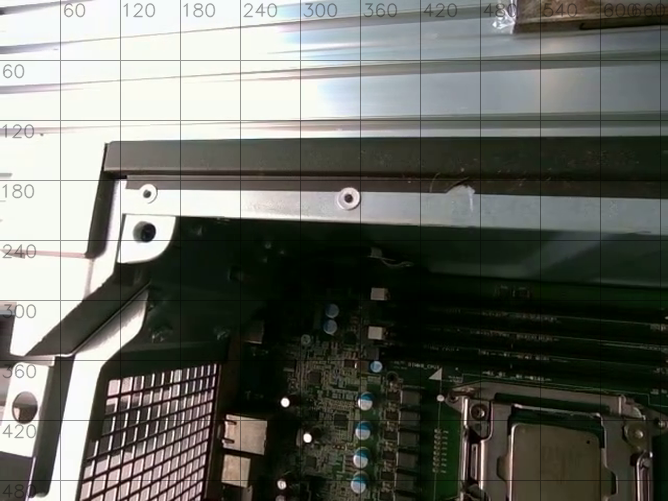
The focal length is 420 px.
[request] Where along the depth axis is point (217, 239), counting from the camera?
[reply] In this image, the depth of point (217, 239) is roughly 13.9 centimeters.
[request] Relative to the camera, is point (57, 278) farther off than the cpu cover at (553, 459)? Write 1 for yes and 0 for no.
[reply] 0
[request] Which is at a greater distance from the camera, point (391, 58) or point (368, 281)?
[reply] Of point (391, 58) and point (368, 281), the one with the larger depth is point (391, 58).
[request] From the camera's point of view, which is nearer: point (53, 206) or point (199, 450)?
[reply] From the camera's viewpoint, the closer of point (53, 206) and point (199, 450) is point (53, 206).
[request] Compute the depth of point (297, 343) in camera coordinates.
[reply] Point (297, 343) appears at a camera distance of 22.2 centimeters.
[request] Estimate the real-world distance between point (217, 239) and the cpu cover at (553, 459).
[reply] In the real scene, point (217, 239) and the cpu cover at (553, 459) are separated by 16.9 centimeters, point to point.
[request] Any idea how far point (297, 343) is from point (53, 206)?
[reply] Going straight from point (297, 343) to point (53, 206) covers 14.2 centimeters.
